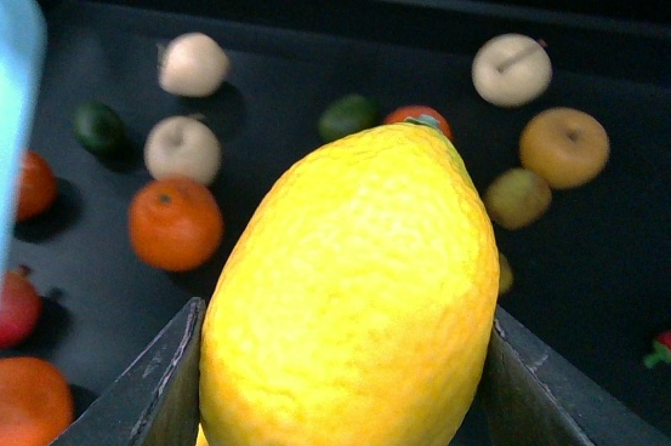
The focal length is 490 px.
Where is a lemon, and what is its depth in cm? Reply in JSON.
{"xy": [350, 298], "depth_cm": 7.7}
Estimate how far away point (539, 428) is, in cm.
7.3
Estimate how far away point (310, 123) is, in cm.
62.0
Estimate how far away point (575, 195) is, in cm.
54.1
